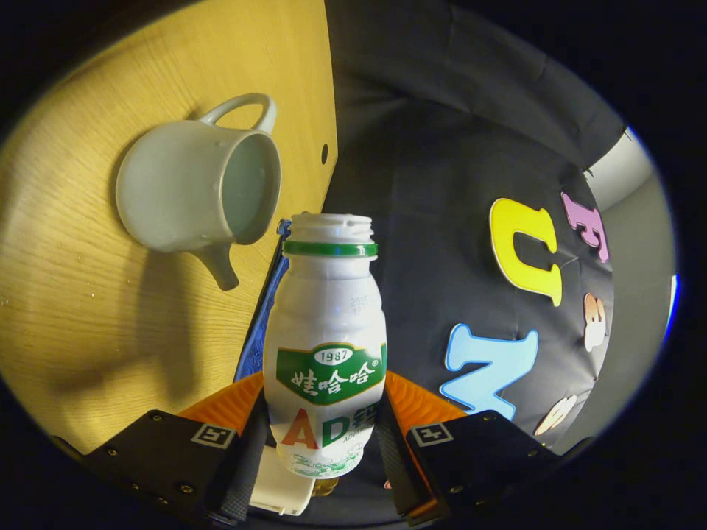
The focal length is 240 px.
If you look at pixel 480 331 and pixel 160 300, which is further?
pixel 480 331

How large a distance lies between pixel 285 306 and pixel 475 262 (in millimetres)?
520

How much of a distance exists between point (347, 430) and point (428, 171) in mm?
645

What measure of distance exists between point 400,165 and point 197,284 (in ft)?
1.897

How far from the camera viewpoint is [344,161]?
569 mm

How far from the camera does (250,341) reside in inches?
9.00

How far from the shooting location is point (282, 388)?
0.078 m

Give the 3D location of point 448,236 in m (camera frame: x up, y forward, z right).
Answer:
(0.075, 0.519, 0.225)

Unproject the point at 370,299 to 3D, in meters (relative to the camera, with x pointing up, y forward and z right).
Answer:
(-0.014, 0.086, 0.006)

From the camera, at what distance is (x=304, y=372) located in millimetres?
74

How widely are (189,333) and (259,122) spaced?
16.9 centimetres

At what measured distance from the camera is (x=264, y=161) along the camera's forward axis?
103mm

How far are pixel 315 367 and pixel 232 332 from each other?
0.563ft

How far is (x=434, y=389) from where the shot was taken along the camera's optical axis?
1.350ft

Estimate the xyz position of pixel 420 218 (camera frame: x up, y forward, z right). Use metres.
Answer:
(0.122, 0.533, 0.161)

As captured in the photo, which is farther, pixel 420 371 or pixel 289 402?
pixel 420 371

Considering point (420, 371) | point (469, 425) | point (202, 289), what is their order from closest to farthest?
point (469, 425) < point (202, 289) < point (420, 371)

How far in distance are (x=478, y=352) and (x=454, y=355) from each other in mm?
60

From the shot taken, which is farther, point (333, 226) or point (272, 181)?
point (272, 181)

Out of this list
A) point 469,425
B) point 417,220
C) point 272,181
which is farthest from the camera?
point 417,220

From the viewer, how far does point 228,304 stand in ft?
0.640

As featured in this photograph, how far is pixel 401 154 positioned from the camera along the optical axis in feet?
1.844

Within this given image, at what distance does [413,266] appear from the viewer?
49.6cm
